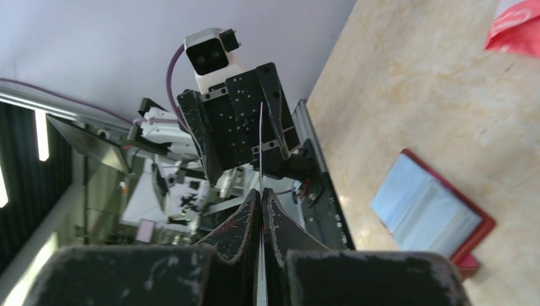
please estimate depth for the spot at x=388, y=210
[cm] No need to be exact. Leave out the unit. 38
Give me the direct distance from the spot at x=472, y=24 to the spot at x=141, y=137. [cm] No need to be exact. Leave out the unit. 58
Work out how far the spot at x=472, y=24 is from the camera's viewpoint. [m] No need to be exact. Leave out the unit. 0.34
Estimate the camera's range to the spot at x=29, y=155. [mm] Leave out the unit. 3219
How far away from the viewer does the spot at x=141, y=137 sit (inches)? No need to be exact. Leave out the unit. 22
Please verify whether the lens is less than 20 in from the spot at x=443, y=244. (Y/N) Y
